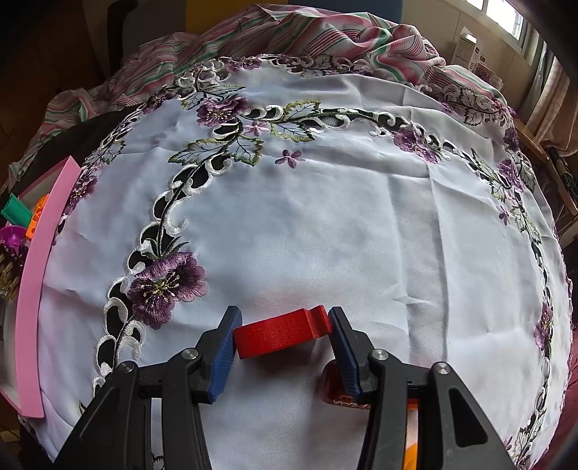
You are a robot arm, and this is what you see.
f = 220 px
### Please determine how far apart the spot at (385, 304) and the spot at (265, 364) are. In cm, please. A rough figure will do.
8

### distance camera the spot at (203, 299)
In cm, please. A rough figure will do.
13

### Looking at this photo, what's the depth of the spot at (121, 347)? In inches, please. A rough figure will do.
4

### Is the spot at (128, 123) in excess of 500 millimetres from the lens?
no

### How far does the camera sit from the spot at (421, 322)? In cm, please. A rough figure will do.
12

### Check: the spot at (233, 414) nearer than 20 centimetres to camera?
yes

